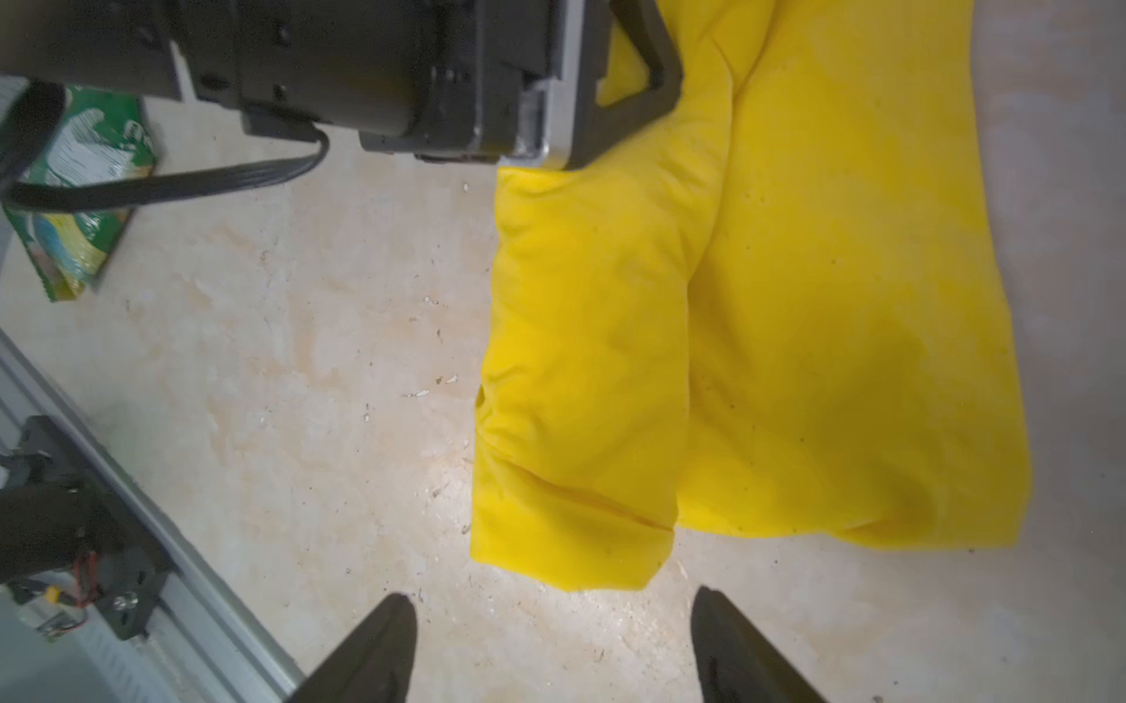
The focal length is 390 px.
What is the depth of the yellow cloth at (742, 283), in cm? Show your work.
Physical span ≈ 19.2 cm
Endpoints: (491, 314), (993, 253)
Span in the image = √((993 − 491)² + (314 − 253)²) = 506 px
Distance = focal length × physical span / span in the image = 390 × 19.2 / 506 = 14.8 cm
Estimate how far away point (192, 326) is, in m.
0.298
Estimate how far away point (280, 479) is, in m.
0.268
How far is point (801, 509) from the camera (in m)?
0.164
